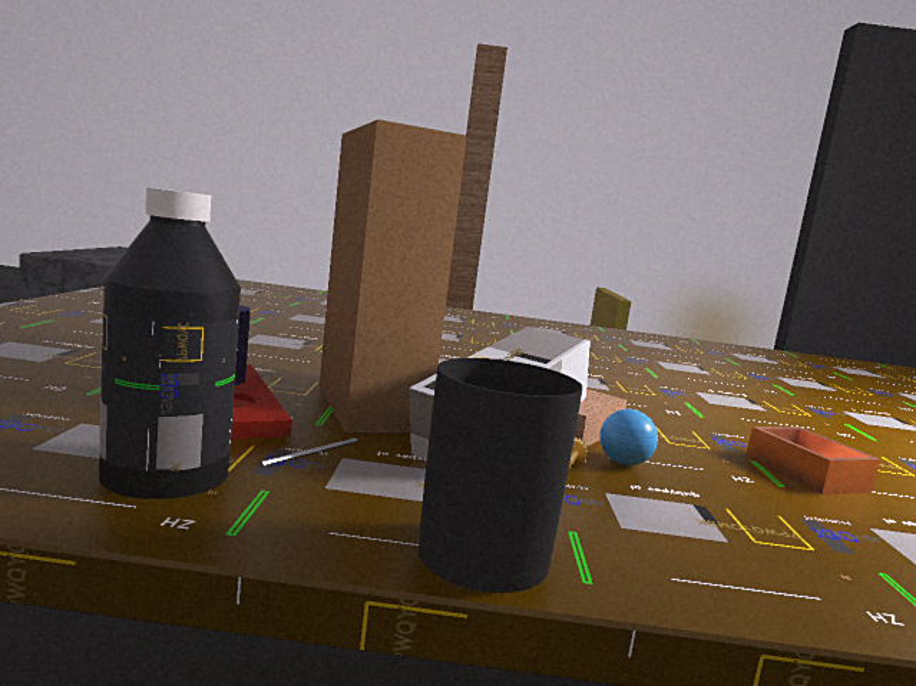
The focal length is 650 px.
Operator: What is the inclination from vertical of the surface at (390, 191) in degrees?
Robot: 0 degrees
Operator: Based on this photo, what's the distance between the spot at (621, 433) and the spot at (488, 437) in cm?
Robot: 20 centimeters
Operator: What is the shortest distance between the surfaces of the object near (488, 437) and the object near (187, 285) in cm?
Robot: 11 centimeters
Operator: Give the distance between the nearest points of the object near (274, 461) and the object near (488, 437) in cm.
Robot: 11 centimeters
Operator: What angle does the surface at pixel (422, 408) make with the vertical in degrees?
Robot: 13 degrees
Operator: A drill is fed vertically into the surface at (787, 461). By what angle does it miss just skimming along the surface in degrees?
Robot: 0 degrees
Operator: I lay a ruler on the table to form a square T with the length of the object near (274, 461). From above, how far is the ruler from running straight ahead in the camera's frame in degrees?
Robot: 52 degrees
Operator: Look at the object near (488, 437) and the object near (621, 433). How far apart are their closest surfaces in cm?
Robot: 14 centimeters
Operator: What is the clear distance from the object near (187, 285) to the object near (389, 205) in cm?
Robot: 9 centimeters
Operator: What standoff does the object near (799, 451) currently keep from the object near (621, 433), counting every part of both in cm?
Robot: 10 centimeters
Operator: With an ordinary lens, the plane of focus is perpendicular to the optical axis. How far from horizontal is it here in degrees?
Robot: 79 degrees
